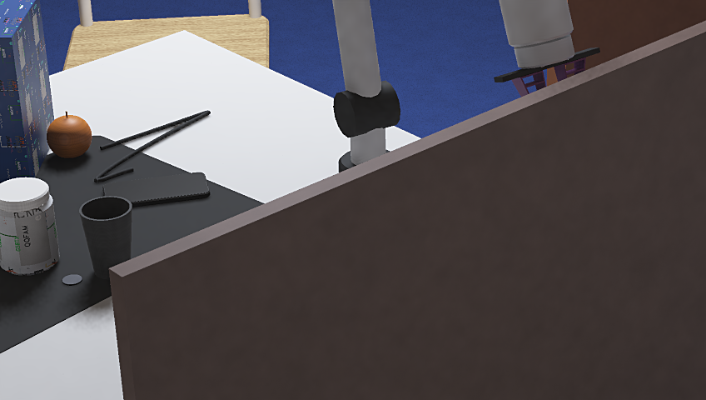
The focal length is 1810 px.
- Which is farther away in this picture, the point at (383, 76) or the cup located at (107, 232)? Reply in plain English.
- the point at (383, 76)
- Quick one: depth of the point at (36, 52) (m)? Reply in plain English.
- Estimated at 2.54 metres.
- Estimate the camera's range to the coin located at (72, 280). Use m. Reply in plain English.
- Maybe 2.27 metres.
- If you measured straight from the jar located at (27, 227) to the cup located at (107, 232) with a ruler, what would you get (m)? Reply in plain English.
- 0.10 metres or so.
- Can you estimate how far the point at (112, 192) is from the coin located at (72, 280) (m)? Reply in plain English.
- approx 0.23 metres
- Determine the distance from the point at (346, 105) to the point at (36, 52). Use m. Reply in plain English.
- Estimated: 0.46 metres.
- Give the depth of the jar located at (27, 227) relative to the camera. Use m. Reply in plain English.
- 2.26 metres or so.
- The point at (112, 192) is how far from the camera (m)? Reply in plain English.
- 2.47 metres.
